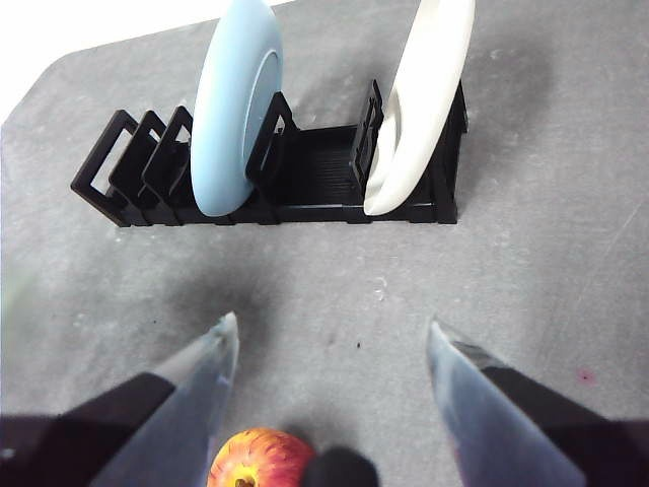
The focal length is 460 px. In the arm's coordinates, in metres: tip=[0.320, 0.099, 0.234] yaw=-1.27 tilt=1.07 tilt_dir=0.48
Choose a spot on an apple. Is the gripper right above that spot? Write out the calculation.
Apple: at (260, 457)
Spot straight below the gripper: (436, 483)
Gap right in the picture ~ -0.099 m
Gap up in the picture ~ 0.009 m
Picture right, in the arm's axes = (cos(yaw), sin(yaw)) = (cos(-1.27), sin(-1.27)) = (0.296, -0.955)
Picture up, in the arm's axes = (-sin(yaw), cos(yaw)) = (0.955, 0.296)
Move = gap right * picture right + gap up * picture up = -0.099 * (0.296, -0.955) + 0.009 * (0.955, 0.296) = (-0.021, 0.097) m
New position = tip + move = (0.320, 0.099) + (-0.021, 0.097) = (0.299, 0.196) m
Distance to move = sqrt((-0.021)**2 + 0.097**2) = 0.099 m
Lined up (within 0.02 m)? 0.099 >= 0.02, so no
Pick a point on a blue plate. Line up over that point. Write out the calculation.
Blue plate: at (244, 60)
Spot straight below the gripper: (436, 483)
Gap right in the picture ~ -0.084 m
Gap up in the picture ~ 0.260 m
Picture right, in the arm's axes = (cos(yaw), sin(yaw)) = (cos(-1.27), sin(-1.27)) = (0.296, -0.955)
Picture up, in the arm's axes = (-sin(yaw), cos(yaw)) = (0.955, 0.296)
Move = gap right * picture right + gap up * picture up = -0.084 * (0.296, -0.955) + 0.260 * (0.955, 0.296) = (0.223, 0.157) m
New position = tip + move = (0.320, 0.099) + (0.223, 0.157) = (0.543, 0.256) m
Distance to move = sqrt(0.223**2 + 0.157**2) = 0.273 m
Already lined up (within 0.02 m)? 0.273 >= 0.02, so no
